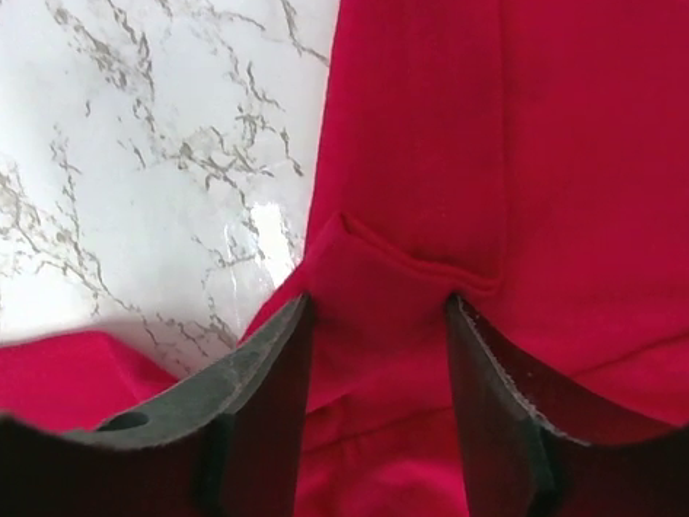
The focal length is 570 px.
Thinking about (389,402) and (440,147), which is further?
(389,402)

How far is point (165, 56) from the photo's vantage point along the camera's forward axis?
14.6 cm

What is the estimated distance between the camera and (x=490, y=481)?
0.088 m

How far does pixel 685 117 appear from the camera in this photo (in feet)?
0.416

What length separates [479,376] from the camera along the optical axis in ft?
0.312

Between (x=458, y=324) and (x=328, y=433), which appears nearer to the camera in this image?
(x=458, y=324)

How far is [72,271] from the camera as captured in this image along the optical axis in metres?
0.168

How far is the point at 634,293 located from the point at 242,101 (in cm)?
11.1

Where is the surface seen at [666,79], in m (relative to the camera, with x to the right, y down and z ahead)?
(0.075, -0.042, 0.125)

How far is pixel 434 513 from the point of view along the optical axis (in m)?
0.159

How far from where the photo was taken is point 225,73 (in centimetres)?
14.5

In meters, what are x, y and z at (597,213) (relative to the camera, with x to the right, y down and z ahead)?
(0.062, -0.011, 0.135)

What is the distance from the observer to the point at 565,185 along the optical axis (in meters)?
0.136

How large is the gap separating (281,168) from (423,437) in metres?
0.083

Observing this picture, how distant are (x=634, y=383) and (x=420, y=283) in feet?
0.209

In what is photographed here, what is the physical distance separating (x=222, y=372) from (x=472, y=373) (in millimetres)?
44

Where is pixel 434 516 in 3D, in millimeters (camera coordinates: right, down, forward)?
(25, 72, 159)

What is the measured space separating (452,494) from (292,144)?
10.5cm

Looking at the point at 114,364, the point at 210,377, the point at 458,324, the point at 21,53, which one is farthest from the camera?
the point at 114,364

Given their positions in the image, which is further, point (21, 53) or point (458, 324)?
point (21, 53)

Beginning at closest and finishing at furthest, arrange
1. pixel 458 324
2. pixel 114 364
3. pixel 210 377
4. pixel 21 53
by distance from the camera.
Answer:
pixel 210 377
pixel 458 324
pixel 21 53
pixel 114 364

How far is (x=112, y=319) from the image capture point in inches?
6.73
